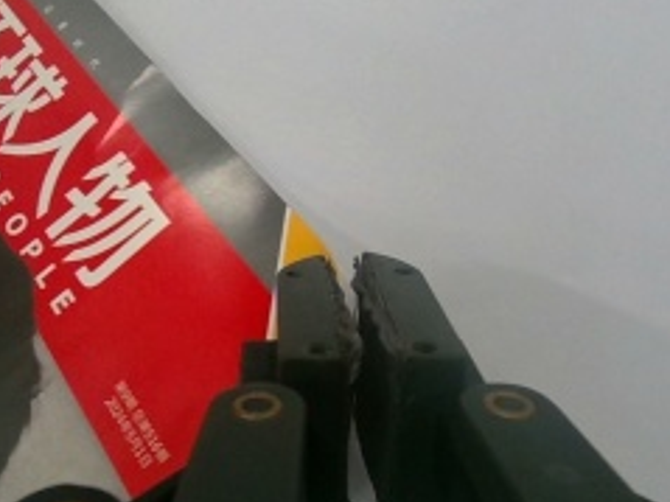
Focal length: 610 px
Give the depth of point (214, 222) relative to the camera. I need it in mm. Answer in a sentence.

I'd say 147 mm.

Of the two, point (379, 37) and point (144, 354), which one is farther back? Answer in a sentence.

I'd go with point (379, 37).

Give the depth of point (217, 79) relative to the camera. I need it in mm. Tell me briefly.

165 mm from the camera.

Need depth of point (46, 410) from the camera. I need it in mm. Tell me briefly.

136 mm, roughly.

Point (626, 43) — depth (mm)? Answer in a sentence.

It's 142 mm away.

